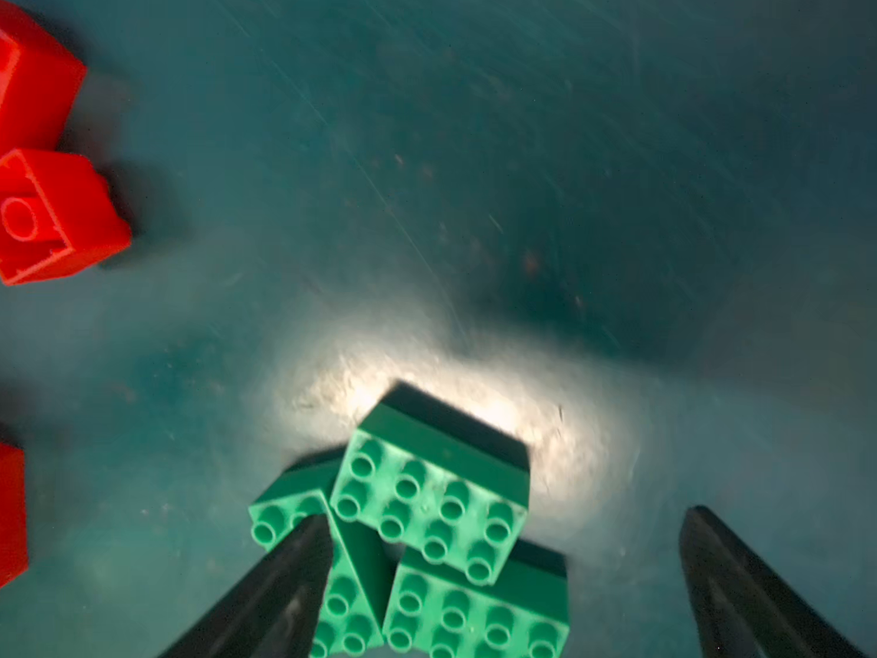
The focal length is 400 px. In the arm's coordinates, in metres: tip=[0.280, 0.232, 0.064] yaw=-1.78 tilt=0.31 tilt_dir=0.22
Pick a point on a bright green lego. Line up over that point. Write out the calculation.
Bright green lego: pixel (443, 498)
Going straight down, the gripper lands at: (503, 429)
Gap right in the image ≈ -0.018 m
Gap up in the image ≈ -0.013 m
Image right, in the arm's axes = (cos(yaw), sin(yaw)) = (cos(-1.78), sin(-1.78)) = (-0.208, -0.978)
Image up, in the arm's axes = (-sin(yaw), cos(yaw)) = (0.978, -0.208)
Move = gap right · image right + gap up · image up = -0.018 · (-0.208, -0.978) + (-0.013) · (0.978, -0.208) = (-0.009, 0.020) m
Target = tip + move = (0.280, 0.232) + (-0.009, 0.020) = (0.271, 0.252) m
Distance to move = √((-0.009)² + 0.020²) = 0.022 m
Lined up before moving (within 0.02 m)? 0.022 ≥ 0.02, so no
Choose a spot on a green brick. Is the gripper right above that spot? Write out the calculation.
Green brick: pixel (357, 591)
Going straight down, the gripper lands at: (503, 429)
Gap right in the image ≈ -0.053 m
Gap up in the image ≈ -0.057 m
Image right, in the arm's axes = (cos(yaw), sin(yaw)) = (cos(-1.78), sin(-1.78)) = (-0.208, -0.978)
Image up, in the arm's axes = (-sin(yaw), cos(yaw)) = (0.978, -0.208)
Move = gap right · image right + gap up · image up = -0.053 · (-0.208, -0.978) + (-0.057) · (0.978, -0.208) = (-0.045, 0.064) m
Target = tip + move = (0.280, 0.232) + (-0.045, 0.064) = (0.235, 0.296) m
Distance to move = √((-0.045)² + 0.064²) = 0.078 m
Lined up (within 0.02 m)? 0.078 ≥ 0.02, so no
